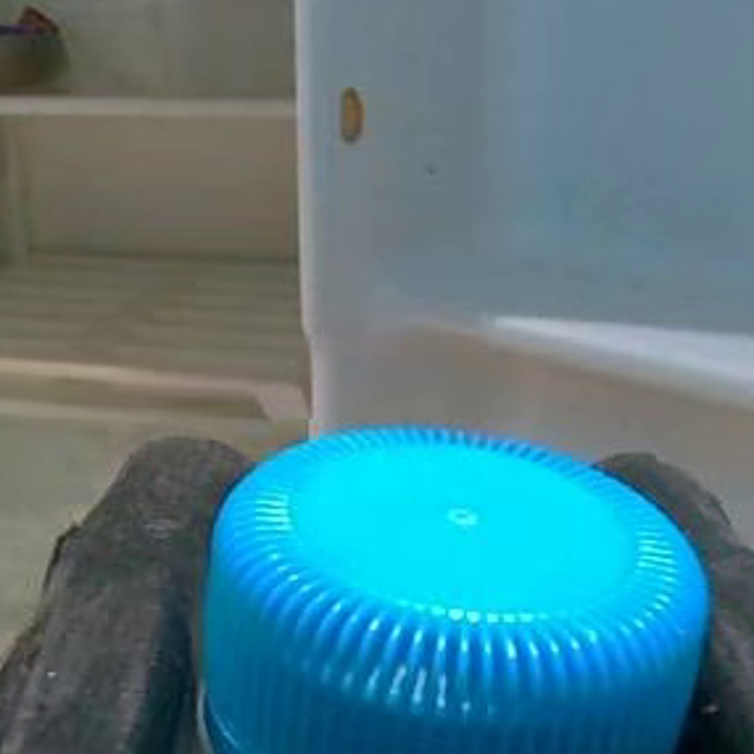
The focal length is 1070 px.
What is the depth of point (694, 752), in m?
0.067
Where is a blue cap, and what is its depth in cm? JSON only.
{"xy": [457, 620], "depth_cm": 6.0}
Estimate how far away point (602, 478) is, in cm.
7.8
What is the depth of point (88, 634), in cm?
6.5
